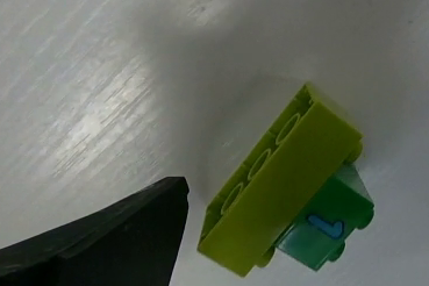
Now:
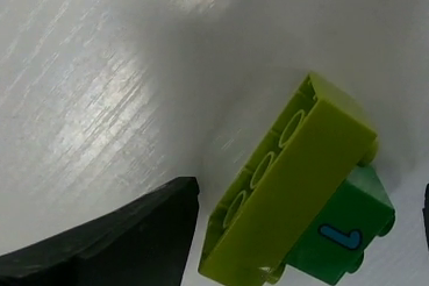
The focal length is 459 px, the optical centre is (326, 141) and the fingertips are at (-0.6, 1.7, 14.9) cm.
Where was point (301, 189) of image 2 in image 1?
[294, 181]
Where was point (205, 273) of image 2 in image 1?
[203, 252]
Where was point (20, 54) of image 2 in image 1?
[54, 48]
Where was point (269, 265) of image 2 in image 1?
[260, 249]
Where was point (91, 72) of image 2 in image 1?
[114, 69]
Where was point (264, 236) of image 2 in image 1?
[258, 222]
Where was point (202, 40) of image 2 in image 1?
[214, 47]
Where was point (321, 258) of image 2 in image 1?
[307, 245]
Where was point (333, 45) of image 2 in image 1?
[328, 60]
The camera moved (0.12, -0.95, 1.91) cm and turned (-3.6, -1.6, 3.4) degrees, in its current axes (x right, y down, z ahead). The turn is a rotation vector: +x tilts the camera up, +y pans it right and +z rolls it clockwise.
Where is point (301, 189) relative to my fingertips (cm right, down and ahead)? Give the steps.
Same point in image 1: (294, 181)
Lens distortion: small
Without the rotation = (294, 181) rotated by (3.6, 1.6, -3.4) degrees = (309, 153)
Parallax in y = 153 - 189 = -36 px
Pixels from centre = 153 - 141 = 12 px
Depth = (focal length * move down - pixels from centre * move ahead) / parallax = (459 * (-0.95) - 12 * 1.91) / (-36) = (-436.05 - 22.92) / (-36) = -458.97 / (-36) = 12.7 cm
Right of the camera = (x - centre x) * depth / focal length = (301 - 326) * 12.7 / 459 = -0.7 cm
Down from the camera = (y - centre y) * depth / focal length = (189 - 141) * 12.7 / 459 = 1.3 cm
Offset = (right, down, depth) - fingertips = (-0.7, 1.3, 12.7) - (-0.6, 1.7, 14.9) = (-0.1, -0.4, -2.2) cm
Between the fingers? no
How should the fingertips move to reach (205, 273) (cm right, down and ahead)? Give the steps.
Same point in image 1: (203, 252)
Lens distortion: small
Without the rotation = (203, 252) rotated by (3.6, 1.6, -3.4) degrees = (224, 228)
Parallax in y = 228 - 273 = -45 px
Pixels from centre = 228 - 141 = 87 px
Depth = (focal length * move down - pixels from centre * move ahead) / parallax = (459 * (-0.95) - 87 * 1.91) / (-45) = (-436.05 - 166.17) / (-45) = -602.22 / (-45) = 13.4 cm
Right of the camera = (x - centre x) * depth / focal length = (205 - 326) * 13.4 / 459 = -3.5 cm
Down from the camera = (y - centre y) * depth / focal length = (273 - 141) * 13.4 / 459 = 3.9 cm
Offset = (right, down, depth) - fingertips = (-3.5, 3.9, 13.4) - (-0.6, 1.7, 14.9) = (-2.9, 2.2, -1.5) cm
Between the fingers? maybe
